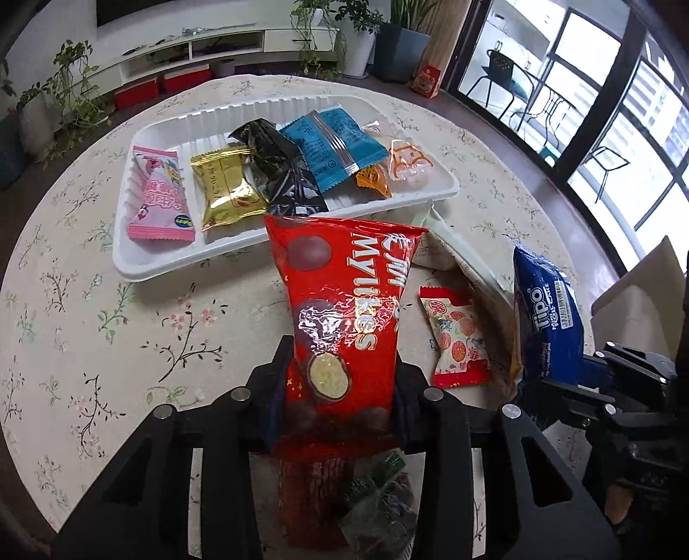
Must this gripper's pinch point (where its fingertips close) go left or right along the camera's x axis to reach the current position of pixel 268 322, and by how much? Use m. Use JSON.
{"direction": "left", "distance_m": 0.040}

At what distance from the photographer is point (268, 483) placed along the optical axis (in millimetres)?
109

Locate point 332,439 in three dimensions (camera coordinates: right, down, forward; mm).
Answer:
(-1, 56, 80)

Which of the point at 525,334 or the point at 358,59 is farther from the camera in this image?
the point at 358,59

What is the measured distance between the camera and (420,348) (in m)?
0.159

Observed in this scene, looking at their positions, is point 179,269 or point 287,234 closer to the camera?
point 287,234

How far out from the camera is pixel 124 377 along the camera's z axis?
11.9 centimetres

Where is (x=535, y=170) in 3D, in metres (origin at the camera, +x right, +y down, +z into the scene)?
(1.616, -0.863, 1.575)

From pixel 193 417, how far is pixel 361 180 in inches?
7.38

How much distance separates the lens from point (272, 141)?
187mm

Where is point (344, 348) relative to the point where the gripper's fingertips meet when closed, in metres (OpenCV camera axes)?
(0.003, -0.012, -0.045)

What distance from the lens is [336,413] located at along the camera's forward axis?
3.11 inches

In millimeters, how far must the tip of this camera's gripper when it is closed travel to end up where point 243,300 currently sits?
65

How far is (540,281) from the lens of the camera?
0.102m

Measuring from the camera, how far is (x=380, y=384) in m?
0.082

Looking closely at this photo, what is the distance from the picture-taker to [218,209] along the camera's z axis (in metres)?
0.164

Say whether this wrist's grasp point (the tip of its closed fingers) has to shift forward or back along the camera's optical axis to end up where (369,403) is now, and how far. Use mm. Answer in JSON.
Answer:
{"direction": "back", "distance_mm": 50}

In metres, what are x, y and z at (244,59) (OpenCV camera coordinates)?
(-0.672, -1.614, 1.395)

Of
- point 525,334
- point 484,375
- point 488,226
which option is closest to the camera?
point 525,334

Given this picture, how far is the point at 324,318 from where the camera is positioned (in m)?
0.089

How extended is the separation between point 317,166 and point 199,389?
0.571ft

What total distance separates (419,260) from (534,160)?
2.401 metres

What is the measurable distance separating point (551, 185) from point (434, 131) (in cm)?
208.9

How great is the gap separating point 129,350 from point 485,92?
2970 mm

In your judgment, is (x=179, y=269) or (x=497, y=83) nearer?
(x=179, y=269)

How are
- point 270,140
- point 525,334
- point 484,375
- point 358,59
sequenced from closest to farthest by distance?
1. point 525,334
2. point 484,375
3. point 270,140
4. point 358,59

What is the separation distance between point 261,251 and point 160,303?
78 millimetres
